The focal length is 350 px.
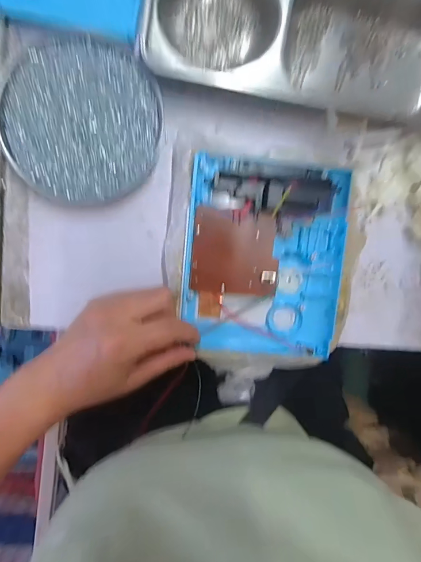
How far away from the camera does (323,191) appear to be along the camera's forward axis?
0.29 metres

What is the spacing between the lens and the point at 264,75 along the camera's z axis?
0.997 feet

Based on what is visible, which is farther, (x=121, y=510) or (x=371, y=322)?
(x=371, y=322)

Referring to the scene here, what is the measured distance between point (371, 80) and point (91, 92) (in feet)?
0.84

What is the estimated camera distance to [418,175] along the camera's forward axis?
32.3 centimetres

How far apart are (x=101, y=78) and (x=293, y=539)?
362 millimetres

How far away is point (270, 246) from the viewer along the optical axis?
0.30m

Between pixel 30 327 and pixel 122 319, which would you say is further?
pixel 30 327

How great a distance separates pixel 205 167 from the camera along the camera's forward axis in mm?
284

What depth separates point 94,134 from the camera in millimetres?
304

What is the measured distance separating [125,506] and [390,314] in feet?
0.96

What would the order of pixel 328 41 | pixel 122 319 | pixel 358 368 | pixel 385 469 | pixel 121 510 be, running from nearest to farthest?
1. pixel 121 510
2. pixel 122 319
3. pixel 328 41
4. pixel 385 469
5. pixel 358 368

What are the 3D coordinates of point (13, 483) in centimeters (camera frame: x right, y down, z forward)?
(-47.7, 48.8, 83.8)

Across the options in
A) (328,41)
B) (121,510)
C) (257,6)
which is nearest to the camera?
(121,510)

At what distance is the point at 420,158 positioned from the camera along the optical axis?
321 mm

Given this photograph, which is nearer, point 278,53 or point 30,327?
point 278,53

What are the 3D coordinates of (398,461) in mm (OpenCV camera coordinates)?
(415, 398, 790)

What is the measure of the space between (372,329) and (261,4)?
310 mm

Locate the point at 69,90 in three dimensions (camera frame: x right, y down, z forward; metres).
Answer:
(-0.121, -0.163, 0.295)

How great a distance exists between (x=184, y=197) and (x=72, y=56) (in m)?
0.15

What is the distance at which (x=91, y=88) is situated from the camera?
0.30m

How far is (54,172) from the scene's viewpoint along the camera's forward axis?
301mm

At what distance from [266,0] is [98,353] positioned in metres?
0.31
